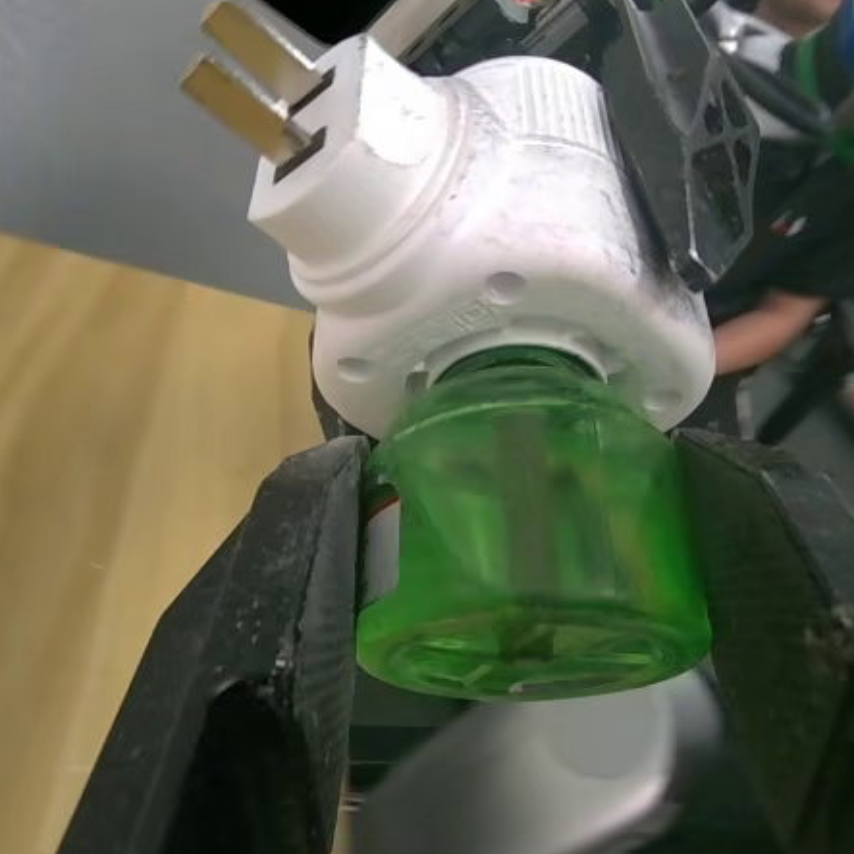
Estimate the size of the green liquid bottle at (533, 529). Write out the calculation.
Actual span ≈ 4.4 cm
Edges: (533, 347), (533, 700)
Span in the image = 700 − 347 = 353 px
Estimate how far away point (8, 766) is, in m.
0.246
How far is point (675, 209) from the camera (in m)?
0.097
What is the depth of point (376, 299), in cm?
9.7
